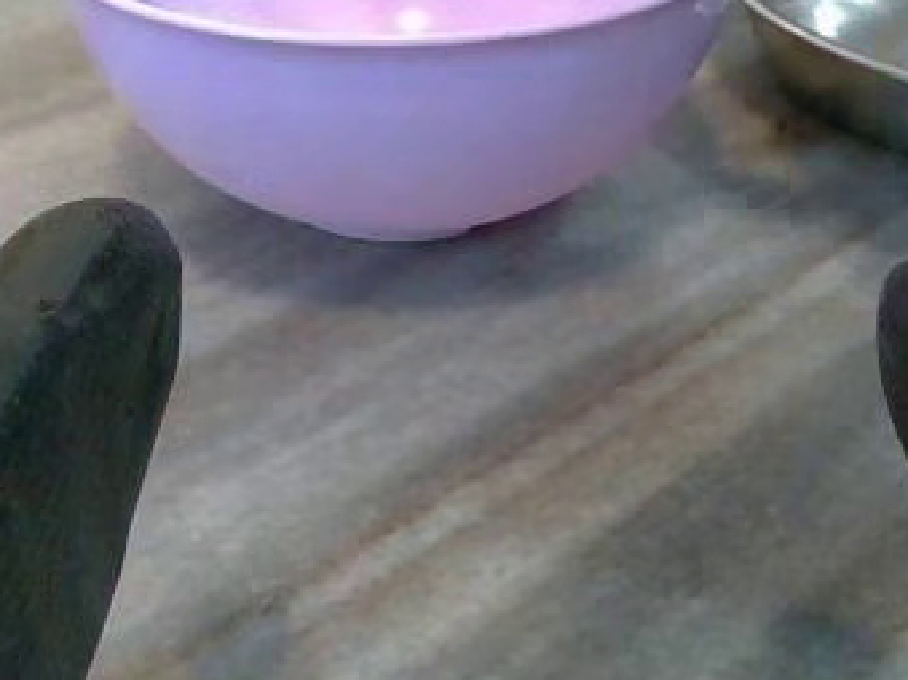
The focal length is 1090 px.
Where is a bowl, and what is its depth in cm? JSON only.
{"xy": [432, 81], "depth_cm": 17.2}
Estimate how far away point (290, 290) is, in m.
0.215
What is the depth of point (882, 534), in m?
0.165
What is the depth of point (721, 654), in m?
0.148
